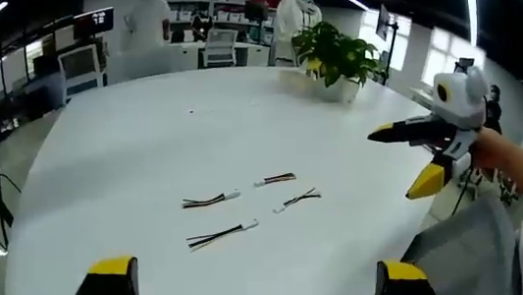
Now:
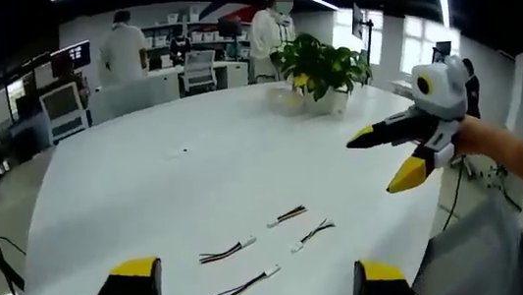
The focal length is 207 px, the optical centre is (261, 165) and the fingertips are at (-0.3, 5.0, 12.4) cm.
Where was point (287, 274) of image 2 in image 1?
[264, 230]
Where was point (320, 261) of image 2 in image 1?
[300, 224]
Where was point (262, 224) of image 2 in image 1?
[249, 183]
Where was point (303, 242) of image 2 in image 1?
[286, 205]
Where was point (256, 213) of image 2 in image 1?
[246, 172]
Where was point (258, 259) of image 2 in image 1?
[239, 212]
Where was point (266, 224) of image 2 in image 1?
[253, 183]
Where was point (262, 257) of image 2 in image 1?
[243, 211]
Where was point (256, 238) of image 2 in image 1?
[240, 193]
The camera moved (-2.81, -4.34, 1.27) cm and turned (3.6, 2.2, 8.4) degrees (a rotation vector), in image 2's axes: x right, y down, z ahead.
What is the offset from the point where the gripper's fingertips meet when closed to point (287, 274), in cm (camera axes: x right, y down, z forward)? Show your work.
Same point in image 1: (264, 230)
Lens distortion: too large to triangulate
Depth ≈ 25.6 cm
Right of the camera ≈ 3.5 cm
Down from the camera ≈ 15.0 cm
Offset = (right, down, depth) - fingertips = (3.5, 15.0, 25.6) - (-0.3, 5.0, 12.4) = (3.8, 10.0, 13.2) cm
Is that point where the fingertips would close? no
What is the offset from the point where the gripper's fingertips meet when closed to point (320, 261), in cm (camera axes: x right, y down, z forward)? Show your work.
Same point in image 1: (300, 224)
Lens distortion: too large to triangulate
Depth ≈ 27.3 cm
Right of the camera ≈ 8.6 cm
Down from the camera ≈ 14.0 cm
Offset = (right, down, depth) - fingertips = (8.6, 14.0, 27.3) - (-0.3, 5.0, 12.4) = (8.9, 9.0, 14.9) cm
Is that point where the fingertips would close? no
